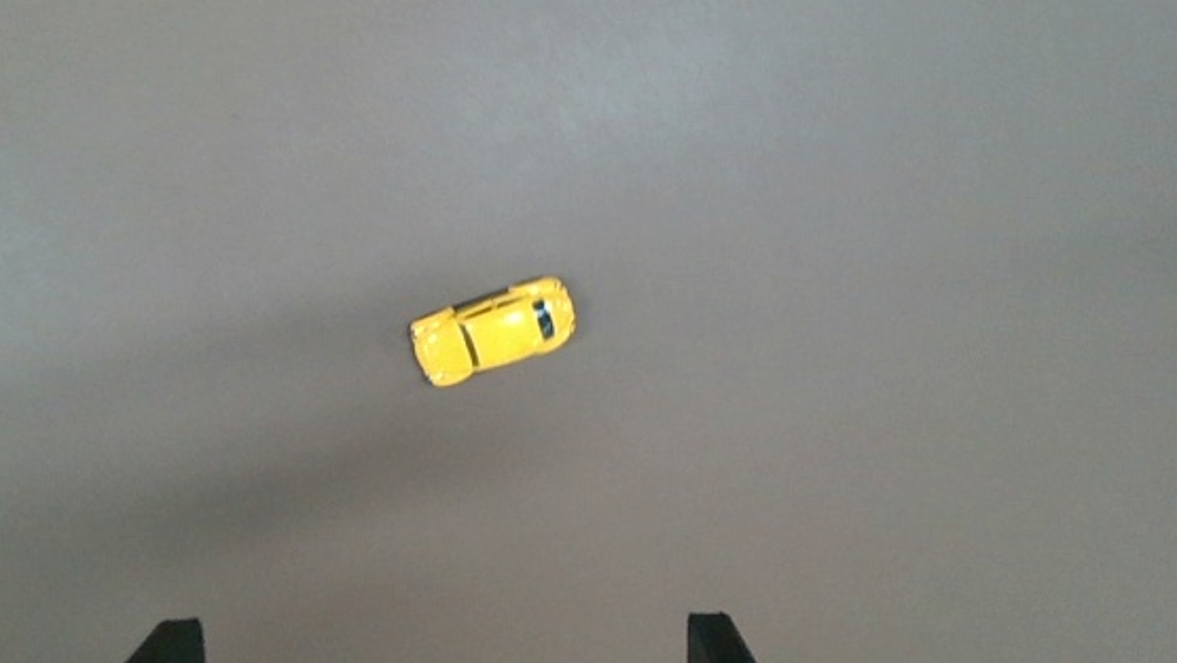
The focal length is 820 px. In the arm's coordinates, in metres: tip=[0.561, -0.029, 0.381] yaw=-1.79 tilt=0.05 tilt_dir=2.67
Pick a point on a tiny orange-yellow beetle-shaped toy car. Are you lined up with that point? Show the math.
Tiny orange-yellow beetle-shaped toy car: at (492, 333)
Where the gripper would land: (489, 327)
Gap right in the picture ~ 0.001 m
Gap up in the picture ~ -0.005 m
Picture right, in the arm's axes = (cos(yaw), sin(yaw)) = (cos(-1.79), sin(-1.79)) = (-0.217, -0.976)
Picture up, in the arm's axes = (-sin(yaw), cos(yaw)) = (0.976, -0.217)
Move = gap right * picture right + gap up * picture up = 0.001 * (-0.217, -0.976) + (-0.005) * (0.976, -0.217) = (-0.005, 0.000) m
New position = tip + move = (0.561, -0.029) + (-0.005, 0.000) = (0.556, -0.029) m
Length of the move = sqrt((-0.005)**2 + 0.000**2) = 0.005 m
Lined up (within 0.02 m)? 0.005 < 0.02, so yes
